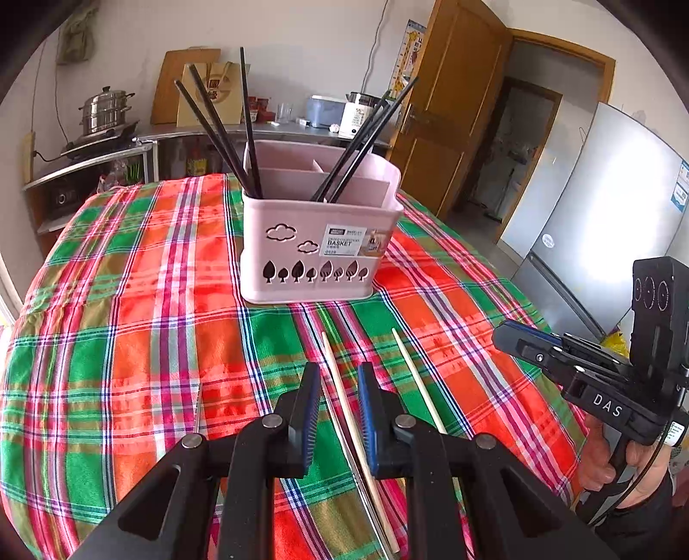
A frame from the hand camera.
the pink basket at (317, 241) distance to camera (inches) = 9
point (509, 381) depth from viewpoint (inches) = 10
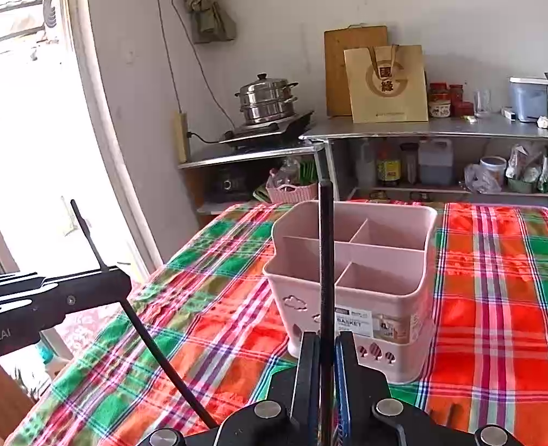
point (263, 27) distance to camera (inches) = 61
point (311, 61) depth from viewpoint (inches) = 61
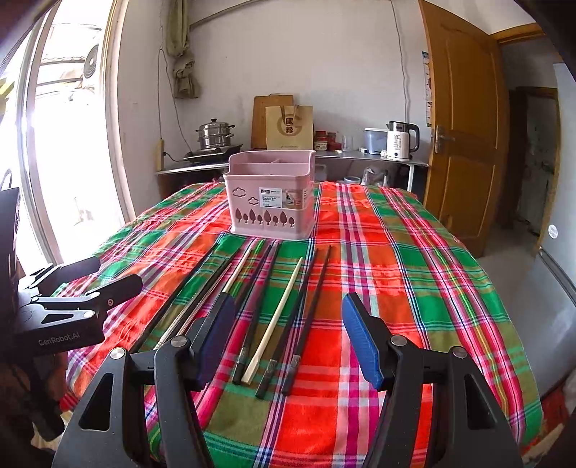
the kettle at (400, 140) distance to camera (inches) = 42
the steamer pot at (214, 135) depth from viewpoint (inches) = 53
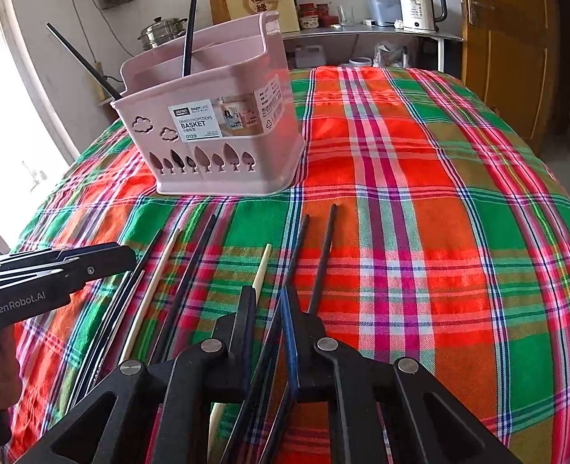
the dark chopstick at (301, 236) distance to camera (inches) = 7
the pink divided basket at (216, 134) depth from viewpoint (inches) = 7
